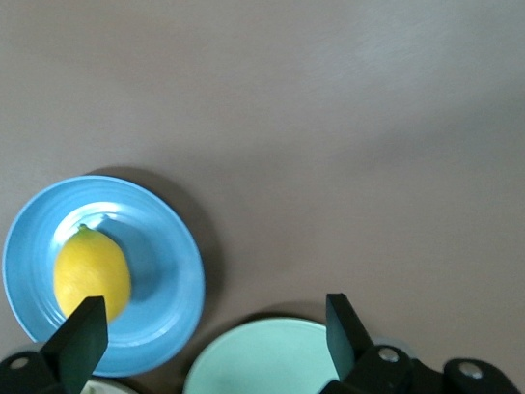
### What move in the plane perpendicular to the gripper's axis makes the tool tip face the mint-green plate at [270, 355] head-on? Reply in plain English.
The offset is 41 millimetres right and 148 millimetres down.

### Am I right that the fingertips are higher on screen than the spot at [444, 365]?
Yes.

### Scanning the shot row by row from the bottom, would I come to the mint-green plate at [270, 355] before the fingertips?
Yes.

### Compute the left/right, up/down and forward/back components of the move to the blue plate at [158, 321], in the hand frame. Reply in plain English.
68 millimetres left, 116 millimetres down and 187 millimetres forward.

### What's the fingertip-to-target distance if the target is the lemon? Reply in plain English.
It's 190 millimetres.

